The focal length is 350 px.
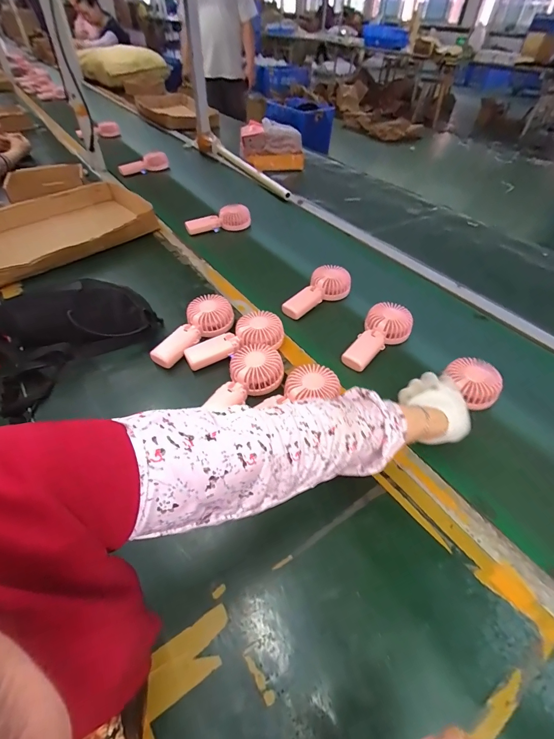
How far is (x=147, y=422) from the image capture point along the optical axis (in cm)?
24.1

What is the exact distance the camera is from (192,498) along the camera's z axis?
0.25m

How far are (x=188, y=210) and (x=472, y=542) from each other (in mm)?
1144

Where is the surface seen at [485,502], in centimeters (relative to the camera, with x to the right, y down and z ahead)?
(27.8, 17.8, 46.4)

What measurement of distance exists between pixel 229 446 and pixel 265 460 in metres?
0.04

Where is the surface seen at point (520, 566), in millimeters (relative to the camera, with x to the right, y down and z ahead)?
(285, 231, 407)

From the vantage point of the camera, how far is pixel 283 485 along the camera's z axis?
323 millimetres

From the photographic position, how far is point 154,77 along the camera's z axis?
1.75 m

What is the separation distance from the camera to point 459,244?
1.00 meters

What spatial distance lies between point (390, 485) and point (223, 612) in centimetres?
25.2

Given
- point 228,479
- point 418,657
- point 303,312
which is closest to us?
point 228,479

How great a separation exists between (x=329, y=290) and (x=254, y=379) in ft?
1.00

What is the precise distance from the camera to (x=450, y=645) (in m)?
0.35

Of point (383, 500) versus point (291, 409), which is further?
point (383, 500)

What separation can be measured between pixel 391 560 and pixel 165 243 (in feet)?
2.79

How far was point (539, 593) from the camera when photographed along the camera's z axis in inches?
15.28

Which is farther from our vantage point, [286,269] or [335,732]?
[286,269]

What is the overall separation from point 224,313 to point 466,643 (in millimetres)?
571

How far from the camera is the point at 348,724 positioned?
1.029 ft

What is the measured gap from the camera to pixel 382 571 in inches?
15.76

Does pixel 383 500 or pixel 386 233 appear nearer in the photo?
pixel 383 500

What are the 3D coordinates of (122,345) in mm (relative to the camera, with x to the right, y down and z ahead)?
(-274, -42, 617)

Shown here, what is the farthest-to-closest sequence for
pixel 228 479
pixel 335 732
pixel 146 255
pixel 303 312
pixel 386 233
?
1. pixel 386 233
2. pixel 146 255
3. pixel 303 312
4. pixel 335 732
5. pixel 228 479
